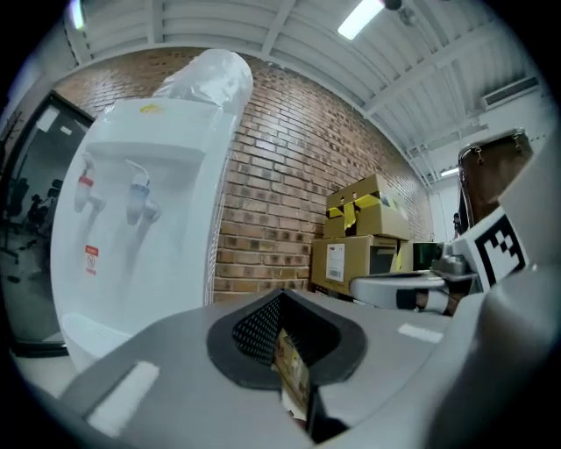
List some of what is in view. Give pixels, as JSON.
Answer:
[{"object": "strip light", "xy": [364, 17]}]

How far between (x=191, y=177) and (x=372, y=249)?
531 millimetres

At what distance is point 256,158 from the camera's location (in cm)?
64.3

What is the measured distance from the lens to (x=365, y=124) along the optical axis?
1.33 meters

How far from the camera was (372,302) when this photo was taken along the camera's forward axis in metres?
0.11

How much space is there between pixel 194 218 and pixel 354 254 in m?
0.49

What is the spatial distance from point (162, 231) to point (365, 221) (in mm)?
557

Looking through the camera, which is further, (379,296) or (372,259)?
(372,259)

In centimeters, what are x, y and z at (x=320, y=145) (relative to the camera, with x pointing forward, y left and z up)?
(85.1, -29.4, 57.0)

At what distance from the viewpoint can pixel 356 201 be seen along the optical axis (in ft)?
1.58

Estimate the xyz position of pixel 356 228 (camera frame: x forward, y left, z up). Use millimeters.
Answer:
(463, -292, -17)

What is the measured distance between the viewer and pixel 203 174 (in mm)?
154

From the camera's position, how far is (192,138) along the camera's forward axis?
148 millimetres

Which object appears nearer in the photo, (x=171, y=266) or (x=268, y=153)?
(x=171, y=266)

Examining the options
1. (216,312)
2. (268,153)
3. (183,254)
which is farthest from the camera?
(268,153)

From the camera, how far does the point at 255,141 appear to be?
2.145 ft

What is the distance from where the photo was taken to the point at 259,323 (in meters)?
0.07

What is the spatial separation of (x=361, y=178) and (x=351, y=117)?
0.90 metres
